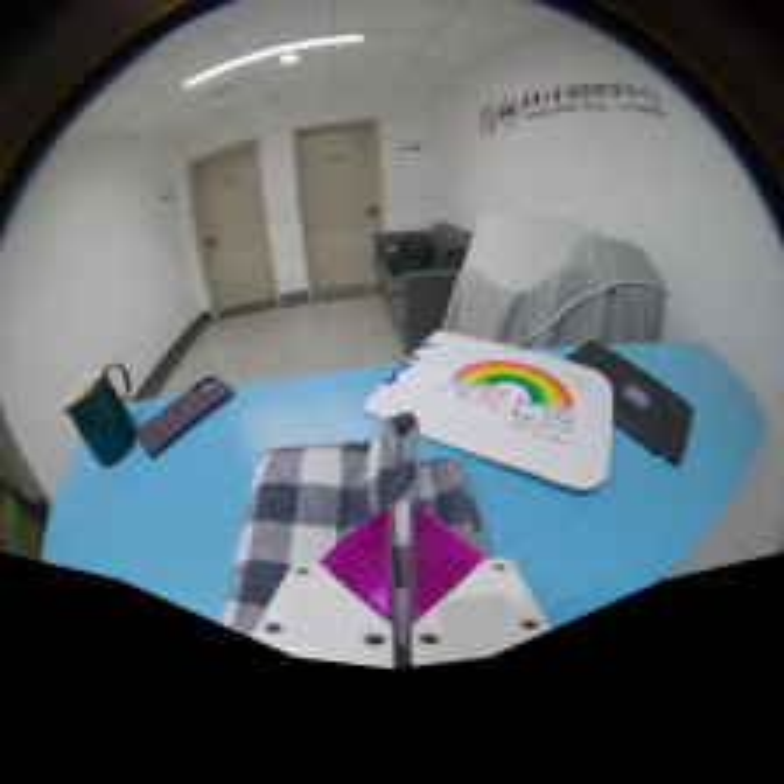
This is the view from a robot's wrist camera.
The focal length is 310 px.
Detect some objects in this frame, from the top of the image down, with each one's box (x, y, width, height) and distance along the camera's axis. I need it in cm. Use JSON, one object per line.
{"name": "beige door", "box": [298, 122, 84, 172], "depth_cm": 280.3}
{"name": "beige door", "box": [192, 144, 84, 168], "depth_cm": 273.2}
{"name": "gray sofa", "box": [374, 220, 98, 134], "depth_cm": 164.7}
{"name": "black bag", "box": [385, 238, 49, 38], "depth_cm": 243.1}
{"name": "white rainbow board", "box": [364, 332, 248, 158], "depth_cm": 33.3}
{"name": "purple smartphone", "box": [136, 374, 98, 81], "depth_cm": 39.1}

